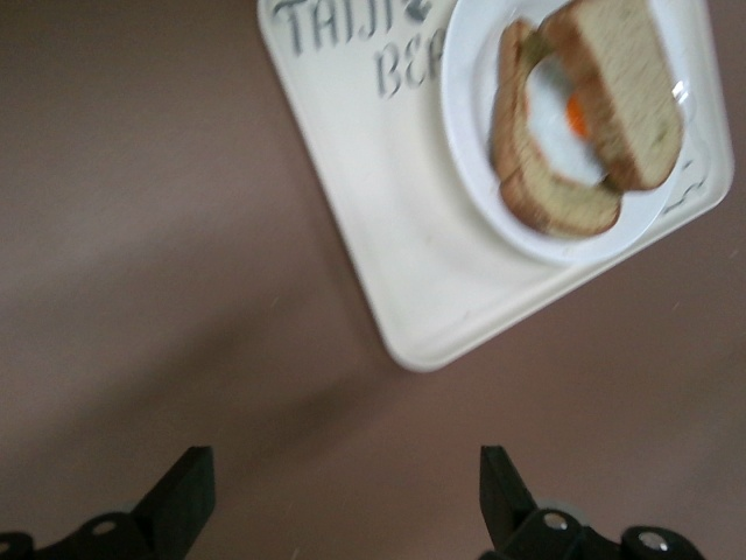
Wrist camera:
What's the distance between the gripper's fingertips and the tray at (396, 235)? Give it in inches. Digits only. 6.8
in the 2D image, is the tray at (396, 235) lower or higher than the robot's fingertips higher
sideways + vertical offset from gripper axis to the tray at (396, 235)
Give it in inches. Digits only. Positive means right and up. 0.9, 3.3
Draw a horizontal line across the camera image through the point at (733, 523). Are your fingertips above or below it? above
